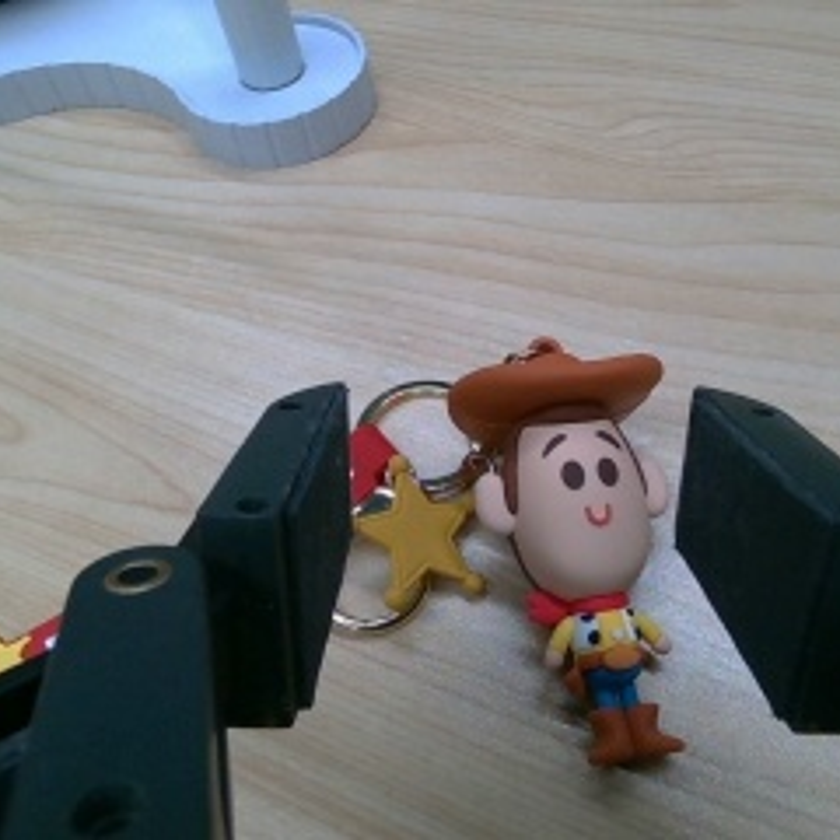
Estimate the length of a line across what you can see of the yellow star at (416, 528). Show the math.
Actual size ≈ 2.4 cm
Endpoints: (399, 455), (428, 574)
Size in the image = √((428 - 399)² + (574 - 455)²) = 122 px
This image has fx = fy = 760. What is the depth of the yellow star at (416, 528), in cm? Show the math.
Distance from the camera = focal length · actual size / size in the image = 760 · 2.4 / 122 = 15.0 cm
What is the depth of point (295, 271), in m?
0.199
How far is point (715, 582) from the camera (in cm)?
9.5
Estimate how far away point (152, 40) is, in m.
0.242
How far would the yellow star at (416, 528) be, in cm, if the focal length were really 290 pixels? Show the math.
Distance from the camera = focal length · actual size / size in the image = 290 · 2.4 / 122 = 5.7 cm
